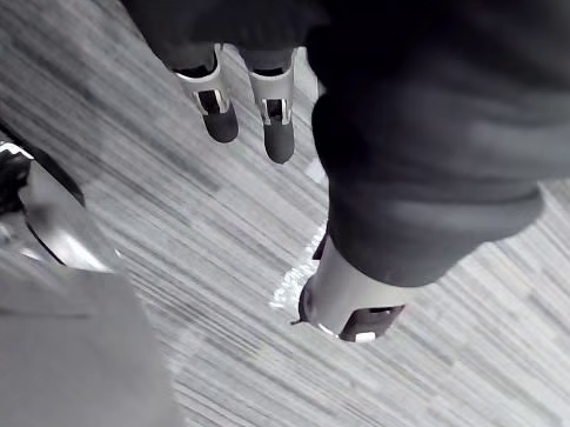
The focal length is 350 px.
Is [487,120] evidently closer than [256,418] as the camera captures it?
Yes

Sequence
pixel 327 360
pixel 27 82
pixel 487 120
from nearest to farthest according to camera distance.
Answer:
pixel 487 120 → pixel 27 82 → pixel 327 360

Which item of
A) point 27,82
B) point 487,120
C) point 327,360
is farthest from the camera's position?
point 327,360

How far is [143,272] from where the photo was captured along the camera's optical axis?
25.33 inches

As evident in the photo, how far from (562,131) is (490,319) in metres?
0.915

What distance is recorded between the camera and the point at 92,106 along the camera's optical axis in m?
0.586

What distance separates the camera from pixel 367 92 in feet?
0.215

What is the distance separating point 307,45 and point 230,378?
0.743 meters

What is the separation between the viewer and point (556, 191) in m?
0.814

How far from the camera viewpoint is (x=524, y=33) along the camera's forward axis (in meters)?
0.048

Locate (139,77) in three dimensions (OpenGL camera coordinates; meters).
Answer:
(-0.233, 0.220, -0.596)

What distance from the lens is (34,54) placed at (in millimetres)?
559

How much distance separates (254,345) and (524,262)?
2.171 feet

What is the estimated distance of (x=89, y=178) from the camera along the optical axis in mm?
600

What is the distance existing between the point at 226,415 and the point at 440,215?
0.783 meters

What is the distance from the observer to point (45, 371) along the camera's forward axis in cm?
17.7

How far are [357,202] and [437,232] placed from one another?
0.78 inches

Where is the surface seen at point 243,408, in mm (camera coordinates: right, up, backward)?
(-80, -392, -740)

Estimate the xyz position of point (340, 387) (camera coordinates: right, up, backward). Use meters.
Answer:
(0.122, -0.380, -0.780)

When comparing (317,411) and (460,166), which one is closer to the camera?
(460,166)

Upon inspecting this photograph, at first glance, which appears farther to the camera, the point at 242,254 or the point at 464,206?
the point at 242,254

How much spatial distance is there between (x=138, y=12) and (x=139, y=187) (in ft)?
1.793

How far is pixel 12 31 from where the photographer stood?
549mm
